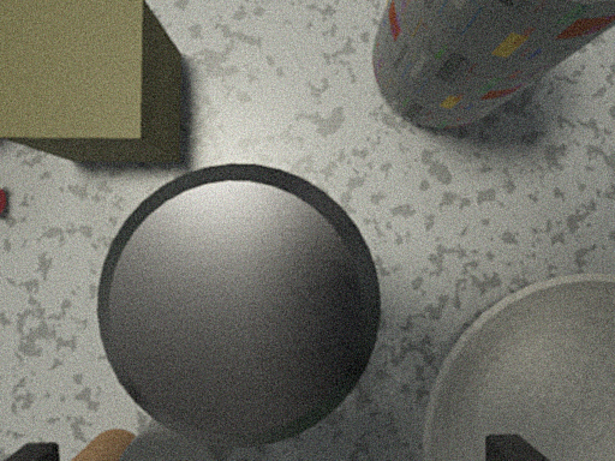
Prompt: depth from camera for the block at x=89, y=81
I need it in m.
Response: 0.166

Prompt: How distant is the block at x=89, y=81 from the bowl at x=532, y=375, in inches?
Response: 8.7

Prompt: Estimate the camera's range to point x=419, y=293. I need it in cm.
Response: 21.5

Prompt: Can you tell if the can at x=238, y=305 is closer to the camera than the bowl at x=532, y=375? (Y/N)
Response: Y

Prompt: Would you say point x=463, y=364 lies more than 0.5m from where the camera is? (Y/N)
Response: N

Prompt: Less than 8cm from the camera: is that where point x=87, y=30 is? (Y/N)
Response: N

